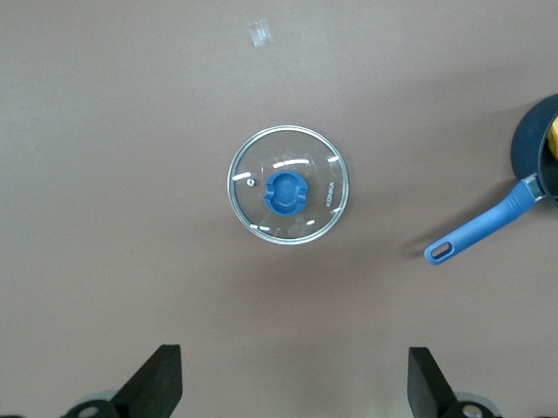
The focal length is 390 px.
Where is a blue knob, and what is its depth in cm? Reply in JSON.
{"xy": [288, 189], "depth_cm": 50.7}
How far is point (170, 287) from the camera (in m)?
0.582
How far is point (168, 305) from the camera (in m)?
0.589
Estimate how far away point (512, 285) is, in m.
0.601
